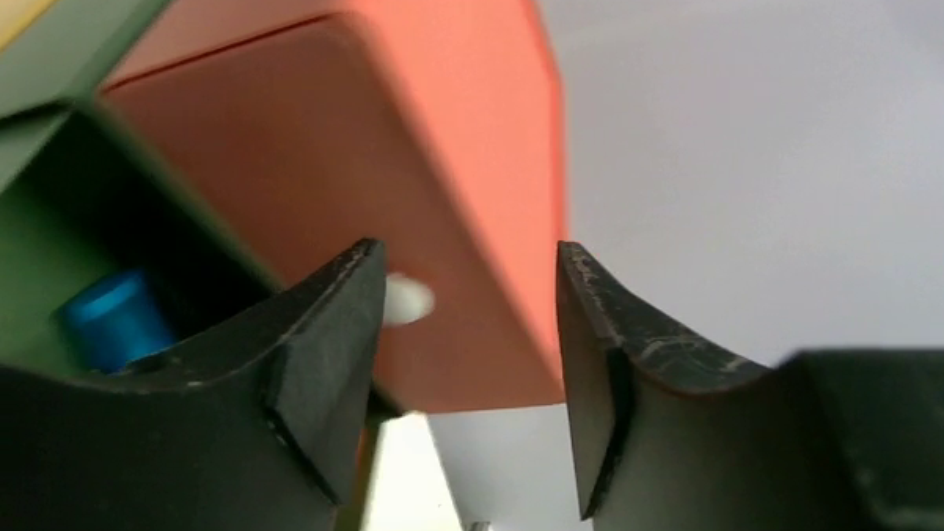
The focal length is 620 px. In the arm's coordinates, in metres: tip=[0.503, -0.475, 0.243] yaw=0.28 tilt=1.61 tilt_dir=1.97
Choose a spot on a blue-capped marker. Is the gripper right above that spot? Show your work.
Blue-capped marker: pixel (117, 325)
Where the gripper would land: (13, 352)
Offset right in the picture ≈ 0.018 m
Offset up in the picture ≈ 0.018 m
Picture right, in the arm's axes = (cos(yaw), sin(yaw)) = (cos(0.28), sin(0.28)) = (0.961, 0.276)
Picture up, in the arm's axes = (-sin(yaw), cos(yaw)) = (-0.276, 0.961)
Move = offset right × picture right + offset up × picture up = 0.018 × (0.961, 0.276) + 0.018 × (-0.276, 0.961) = (0.012, 0.022) m
Target = tip + move = (0.503, -0.475) + (0.012, 0.022) = (0.515, -0.453) m
Length of the move = √(0.012² + 0.022²) = 0.025 m
Lined up (within 0.02 m)? 0.025 ≥ 0.02, so no
